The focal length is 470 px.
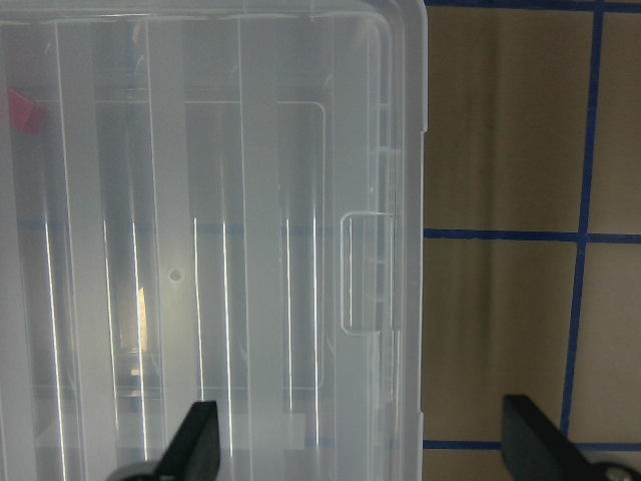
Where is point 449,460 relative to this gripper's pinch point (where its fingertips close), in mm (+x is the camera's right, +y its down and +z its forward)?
(132, 192, 368)

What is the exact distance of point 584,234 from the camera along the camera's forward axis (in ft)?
1.640

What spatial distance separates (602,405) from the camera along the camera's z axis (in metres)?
0.521

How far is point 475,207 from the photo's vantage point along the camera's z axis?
49.6 centimetres

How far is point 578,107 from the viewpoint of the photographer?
485mm

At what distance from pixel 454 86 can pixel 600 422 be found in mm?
408

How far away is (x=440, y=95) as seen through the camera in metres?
0.483

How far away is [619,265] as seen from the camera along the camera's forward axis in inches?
19.83

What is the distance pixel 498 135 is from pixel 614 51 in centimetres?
14.6

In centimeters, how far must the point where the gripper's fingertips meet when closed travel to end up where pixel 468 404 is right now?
41.0

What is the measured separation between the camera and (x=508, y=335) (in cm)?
51.2

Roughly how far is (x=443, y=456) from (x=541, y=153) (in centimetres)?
35.1

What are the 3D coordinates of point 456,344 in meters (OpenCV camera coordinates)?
(0.147, 0.114, 0.513)

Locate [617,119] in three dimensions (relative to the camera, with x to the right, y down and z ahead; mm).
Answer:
(309, -127, 487)

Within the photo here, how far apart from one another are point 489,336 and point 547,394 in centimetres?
9.6

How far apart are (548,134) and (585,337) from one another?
225 millimetres

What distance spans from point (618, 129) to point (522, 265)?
173 millimetres

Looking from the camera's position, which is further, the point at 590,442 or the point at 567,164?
the point at 590,442

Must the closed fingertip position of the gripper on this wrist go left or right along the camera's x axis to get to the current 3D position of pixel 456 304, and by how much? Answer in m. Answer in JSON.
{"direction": "right", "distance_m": 0.134}

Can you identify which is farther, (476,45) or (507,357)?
(507,357)

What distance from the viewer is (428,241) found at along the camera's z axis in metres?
0.499

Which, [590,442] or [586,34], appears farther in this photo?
[590,442]

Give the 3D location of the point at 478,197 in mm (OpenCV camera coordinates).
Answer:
(165, -45, 495)

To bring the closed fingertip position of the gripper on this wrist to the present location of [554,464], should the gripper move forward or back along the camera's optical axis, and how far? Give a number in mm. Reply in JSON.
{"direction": "back", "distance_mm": 48}

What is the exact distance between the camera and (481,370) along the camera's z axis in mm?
516
